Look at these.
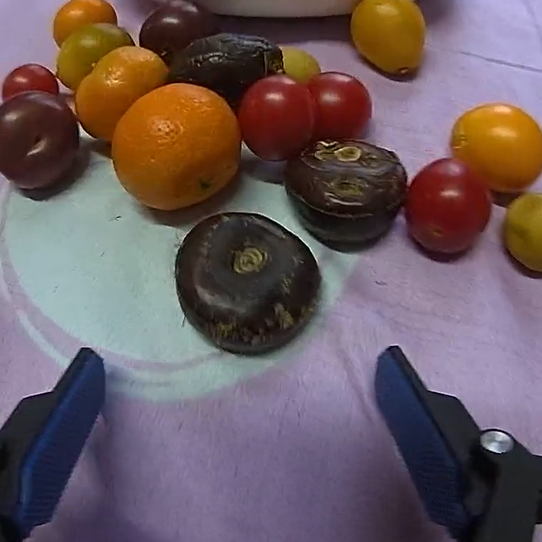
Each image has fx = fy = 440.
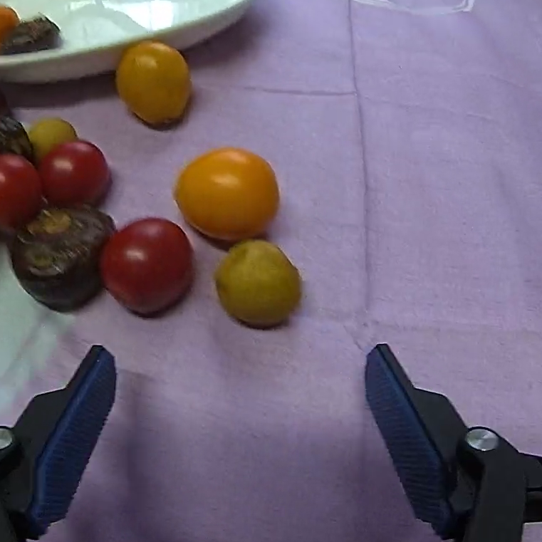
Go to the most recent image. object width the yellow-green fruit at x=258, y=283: 2.8 centimetres
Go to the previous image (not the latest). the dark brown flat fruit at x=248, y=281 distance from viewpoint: 12.2 centimetres
